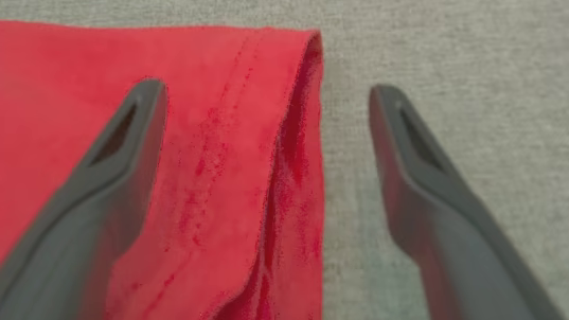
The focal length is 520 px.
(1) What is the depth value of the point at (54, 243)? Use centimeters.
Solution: 7 centimeters
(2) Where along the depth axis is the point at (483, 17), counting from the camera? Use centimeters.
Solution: 15 centimeters
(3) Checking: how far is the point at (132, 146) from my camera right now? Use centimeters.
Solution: 9 centimeters
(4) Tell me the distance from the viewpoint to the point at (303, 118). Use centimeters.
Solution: 14 centimeters
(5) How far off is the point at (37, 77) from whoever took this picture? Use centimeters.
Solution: 14 centimeters
